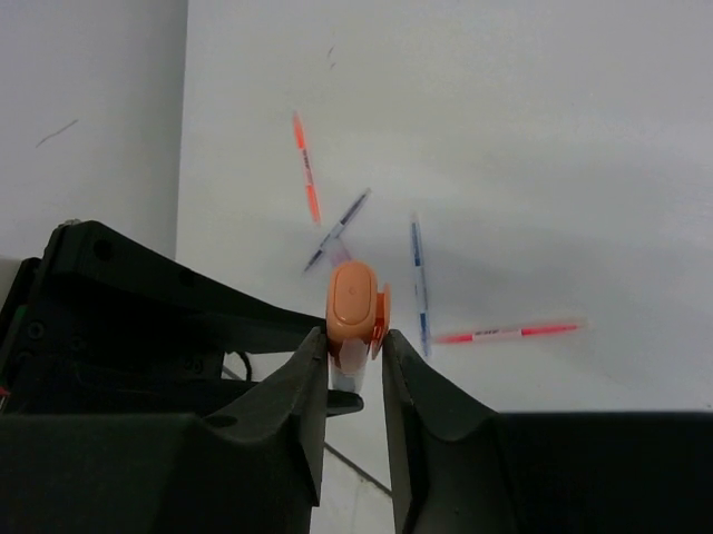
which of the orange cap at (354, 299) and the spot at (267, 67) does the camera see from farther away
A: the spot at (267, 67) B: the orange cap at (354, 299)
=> A
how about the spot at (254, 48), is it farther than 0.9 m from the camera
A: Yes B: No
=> B
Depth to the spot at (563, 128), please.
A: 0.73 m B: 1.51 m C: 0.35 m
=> C
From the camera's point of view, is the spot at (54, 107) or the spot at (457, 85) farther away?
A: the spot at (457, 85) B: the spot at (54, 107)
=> B
